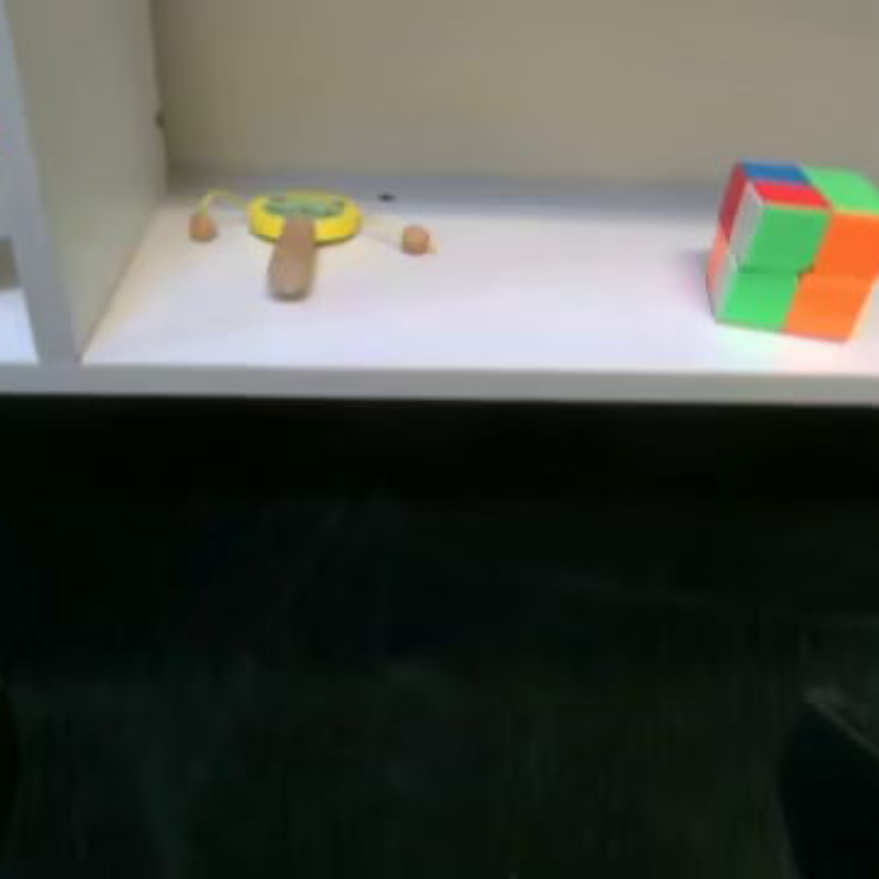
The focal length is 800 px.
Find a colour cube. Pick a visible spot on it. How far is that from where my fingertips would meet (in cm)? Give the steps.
Where the fingertips would meet: pixel (400, 692), depth ≈ 9.9 cm
Colour cube: pixel (811, 223), depth ≈ 28.5 cm
Forward = object depth − fingertip depth = 28.5 − 9.9 = 18.6 cm
Right of the fingertips ≈ 14.8 cm
Down from the fingertips ≈ -11.1 cm
Distance = √(forward² + right² + down²) = √(18.6² + 14.8² + (-11.1)²) = 26.2 cm
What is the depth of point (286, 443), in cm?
35.7
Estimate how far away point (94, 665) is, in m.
0.269
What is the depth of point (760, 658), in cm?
28.5
